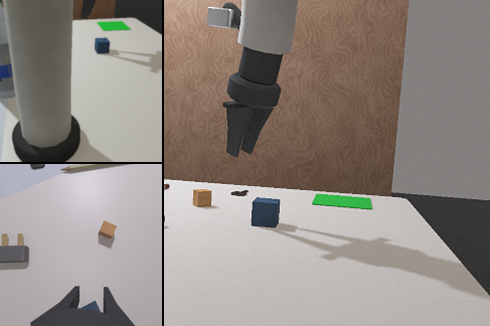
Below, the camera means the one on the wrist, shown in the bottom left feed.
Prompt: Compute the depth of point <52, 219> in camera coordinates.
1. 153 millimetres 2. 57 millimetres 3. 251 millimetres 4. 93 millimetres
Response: 3.

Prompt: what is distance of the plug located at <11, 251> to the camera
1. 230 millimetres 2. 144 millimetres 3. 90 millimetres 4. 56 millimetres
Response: 1.

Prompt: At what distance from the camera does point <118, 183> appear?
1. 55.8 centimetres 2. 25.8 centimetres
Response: 2.

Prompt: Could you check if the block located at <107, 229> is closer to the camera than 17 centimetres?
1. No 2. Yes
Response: 1.

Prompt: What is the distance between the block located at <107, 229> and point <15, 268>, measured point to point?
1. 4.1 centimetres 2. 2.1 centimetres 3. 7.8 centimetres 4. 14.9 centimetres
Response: 4.

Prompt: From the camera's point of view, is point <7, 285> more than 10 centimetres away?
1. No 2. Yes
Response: 2.

